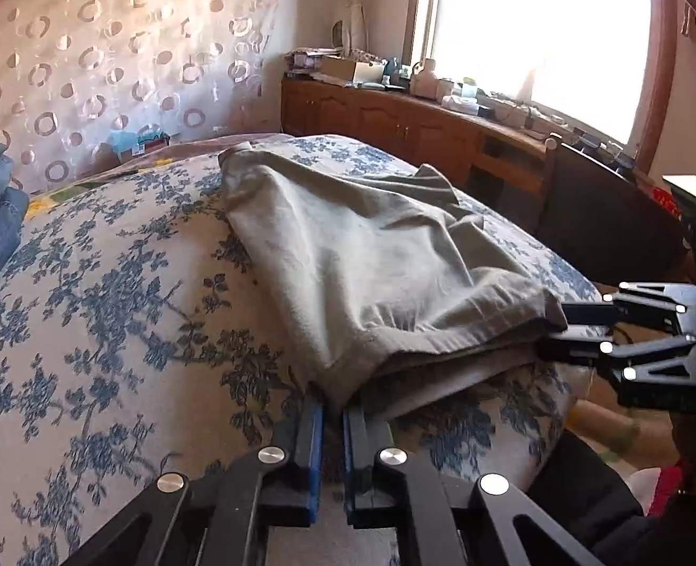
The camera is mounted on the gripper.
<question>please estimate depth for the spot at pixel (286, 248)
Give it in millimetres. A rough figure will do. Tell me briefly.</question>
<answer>Looks like 205 mm.</answer>
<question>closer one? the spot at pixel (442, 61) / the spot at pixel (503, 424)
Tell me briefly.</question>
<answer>Closer: the spot at pixel (503, 424)</answer>
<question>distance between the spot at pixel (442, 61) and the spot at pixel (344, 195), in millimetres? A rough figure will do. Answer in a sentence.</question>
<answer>I get 1865 mm.</answer>
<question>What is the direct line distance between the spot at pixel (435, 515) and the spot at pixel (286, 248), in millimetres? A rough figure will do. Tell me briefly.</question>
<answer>Looks like 175 mm.</answer>
